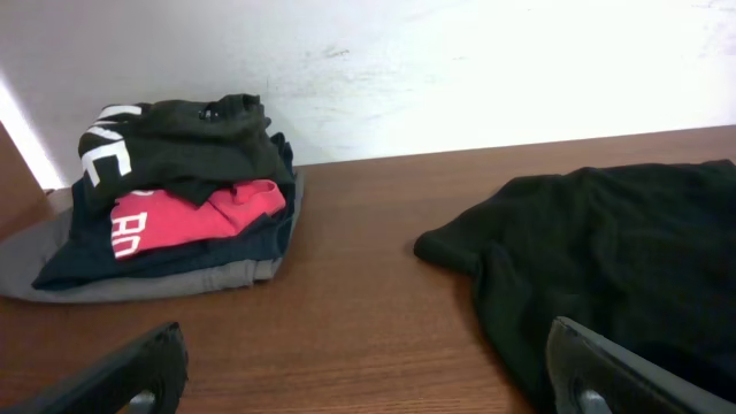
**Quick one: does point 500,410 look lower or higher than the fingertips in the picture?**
Lower

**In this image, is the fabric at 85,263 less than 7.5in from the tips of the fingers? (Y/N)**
N

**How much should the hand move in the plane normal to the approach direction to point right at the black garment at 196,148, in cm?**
17.7cm left; 4.1cm down

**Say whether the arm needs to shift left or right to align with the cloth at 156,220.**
Left

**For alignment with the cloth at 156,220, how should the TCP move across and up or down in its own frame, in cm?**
20.4cm left; 9.6cm down

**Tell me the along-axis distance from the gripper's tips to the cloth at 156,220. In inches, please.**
9.6in

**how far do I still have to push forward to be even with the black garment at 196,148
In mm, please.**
297mm

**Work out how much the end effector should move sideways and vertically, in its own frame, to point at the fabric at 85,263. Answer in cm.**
27.6cm left; 13.5cm down

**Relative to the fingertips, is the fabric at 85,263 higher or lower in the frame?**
Higher

